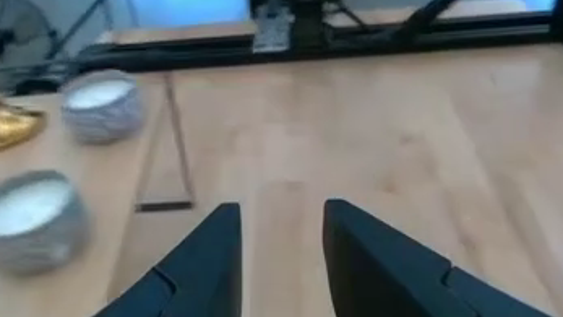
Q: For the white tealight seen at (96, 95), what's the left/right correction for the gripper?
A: left by 11.1 centimetres
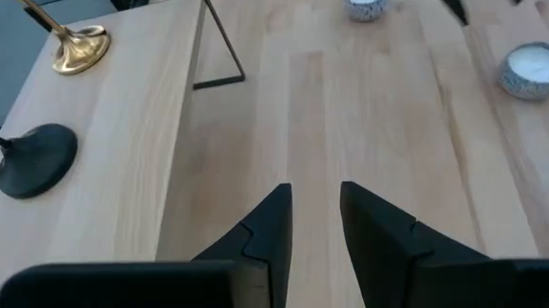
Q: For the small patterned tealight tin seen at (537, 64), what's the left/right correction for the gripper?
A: right by 26.1 centimetres
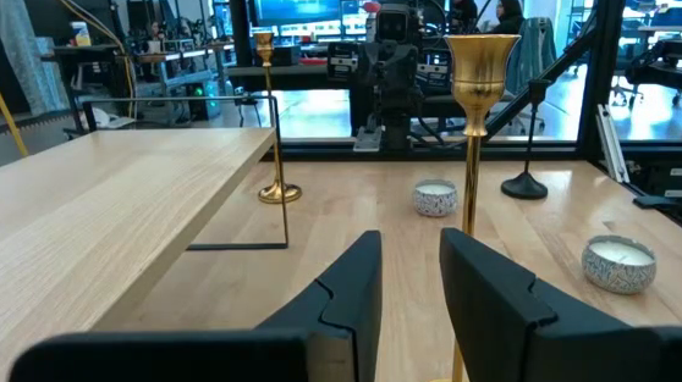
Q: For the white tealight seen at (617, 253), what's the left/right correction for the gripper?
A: right by 23.3 centimetres
